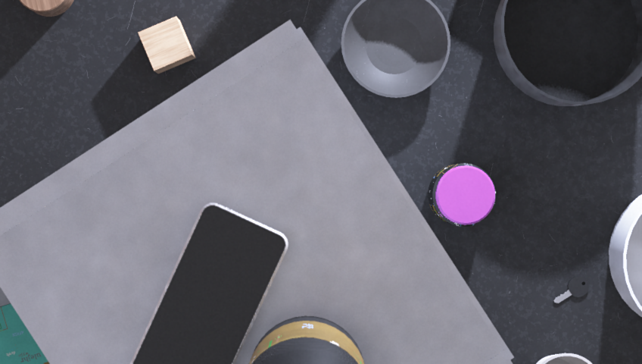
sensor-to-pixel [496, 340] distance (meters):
1.15
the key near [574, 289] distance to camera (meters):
1.70
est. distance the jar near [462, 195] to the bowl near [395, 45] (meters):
0.20
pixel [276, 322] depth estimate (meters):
1.15
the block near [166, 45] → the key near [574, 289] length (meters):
0.53
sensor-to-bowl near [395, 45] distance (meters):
1.70
